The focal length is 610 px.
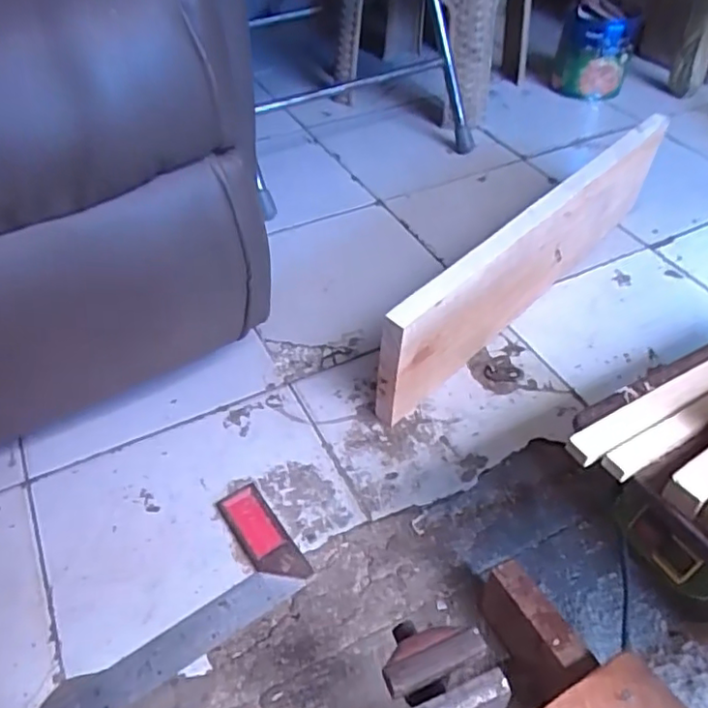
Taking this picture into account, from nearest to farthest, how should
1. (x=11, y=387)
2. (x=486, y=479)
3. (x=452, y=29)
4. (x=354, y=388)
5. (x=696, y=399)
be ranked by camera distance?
(x=696, y=399), (x=11, y=387), (x=486, y=479), (x=354, y=388), (x=452, y=29)

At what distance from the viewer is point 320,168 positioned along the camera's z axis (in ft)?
3.574

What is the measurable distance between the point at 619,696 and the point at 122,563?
0.437 metres

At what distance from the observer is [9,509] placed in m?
0.617

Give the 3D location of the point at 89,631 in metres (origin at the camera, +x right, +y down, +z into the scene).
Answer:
(-0.233, 0.244, 0.537)

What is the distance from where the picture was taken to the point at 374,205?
101.3 centimetres

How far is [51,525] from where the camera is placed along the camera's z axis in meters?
0.612

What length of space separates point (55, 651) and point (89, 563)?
0.081m

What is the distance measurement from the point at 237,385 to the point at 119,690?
338mm

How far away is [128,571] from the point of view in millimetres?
578

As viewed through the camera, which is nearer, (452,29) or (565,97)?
(452,29)

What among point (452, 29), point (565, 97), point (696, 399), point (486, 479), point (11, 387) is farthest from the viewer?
point (565, 97)

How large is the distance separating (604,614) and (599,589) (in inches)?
0.94

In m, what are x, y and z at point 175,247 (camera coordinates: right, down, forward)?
(-0.166, -0.100, 0.568)

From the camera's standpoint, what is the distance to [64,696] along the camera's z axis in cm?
50.1

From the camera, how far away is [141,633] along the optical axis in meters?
0.536

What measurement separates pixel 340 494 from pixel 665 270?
0.597 m

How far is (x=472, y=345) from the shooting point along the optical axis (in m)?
0.732

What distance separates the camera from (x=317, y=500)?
24.73 inches

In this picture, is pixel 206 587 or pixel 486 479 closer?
pixel 206 587

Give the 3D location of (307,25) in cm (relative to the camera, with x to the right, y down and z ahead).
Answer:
(-9.7, -67.9, 126.0)

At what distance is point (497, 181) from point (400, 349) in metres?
0.621

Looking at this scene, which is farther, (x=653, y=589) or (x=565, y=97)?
(x=565, y=97)
